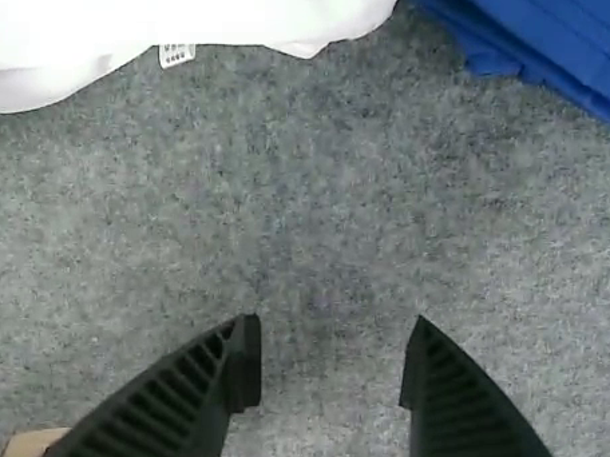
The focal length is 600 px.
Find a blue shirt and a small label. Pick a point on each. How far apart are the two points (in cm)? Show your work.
Blue shirt: at (581, 20), depth ≈ 18.4 cm
Small label: at (177, 55), depth ≈ 20.8 cm
Gap in the image plane ≈ 12.8 cm
Depth gap = 20.8 − 18.4 = 2.4 cm
Straight-line distance = √(gap in the image plane² + depth gap²) = √(12.8² + 2.4²) = 13.0 cm
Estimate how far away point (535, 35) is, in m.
0.179
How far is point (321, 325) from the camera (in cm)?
24.4
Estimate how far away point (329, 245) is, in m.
0.232
